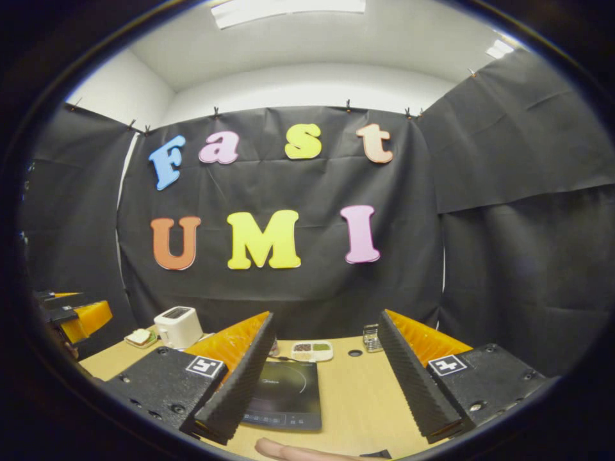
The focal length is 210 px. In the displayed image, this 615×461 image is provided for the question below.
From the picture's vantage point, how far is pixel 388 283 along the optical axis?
0.917m

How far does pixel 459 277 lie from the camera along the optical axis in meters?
0.744

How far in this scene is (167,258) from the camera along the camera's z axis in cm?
91.3

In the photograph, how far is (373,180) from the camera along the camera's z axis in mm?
996

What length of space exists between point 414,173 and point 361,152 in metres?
0.319

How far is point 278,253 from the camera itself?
0.971m

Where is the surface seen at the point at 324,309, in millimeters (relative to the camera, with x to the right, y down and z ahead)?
(76, 428, 915)

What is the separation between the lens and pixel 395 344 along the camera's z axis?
0.097 m

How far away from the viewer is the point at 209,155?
100.5 centimetres

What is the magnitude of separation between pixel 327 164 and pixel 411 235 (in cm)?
60.3

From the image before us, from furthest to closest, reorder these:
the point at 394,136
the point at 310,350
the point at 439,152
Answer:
the point at 394,136
the point at 439,152
the point at 310,350

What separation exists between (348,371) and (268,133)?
52.63 inches

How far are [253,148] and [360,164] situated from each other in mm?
600

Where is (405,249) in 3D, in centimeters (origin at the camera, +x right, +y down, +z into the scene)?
(48.0, 10.4, 92.4)

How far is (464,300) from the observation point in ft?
2.250

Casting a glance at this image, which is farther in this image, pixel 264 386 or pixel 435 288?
pixel 435 288

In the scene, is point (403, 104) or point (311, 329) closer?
point (311, 329)

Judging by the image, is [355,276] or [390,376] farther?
[355,276]

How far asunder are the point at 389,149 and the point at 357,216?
1.670 ft

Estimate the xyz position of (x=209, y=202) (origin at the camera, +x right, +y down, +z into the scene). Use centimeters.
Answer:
(-51.7, -16.6, 98.4)

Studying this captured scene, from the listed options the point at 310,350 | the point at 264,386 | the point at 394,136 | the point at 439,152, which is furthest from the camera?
the point at 394,136

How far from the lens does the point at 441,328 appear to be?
0.802 m

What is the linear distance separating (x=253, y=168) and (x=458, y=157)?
3.436 ft
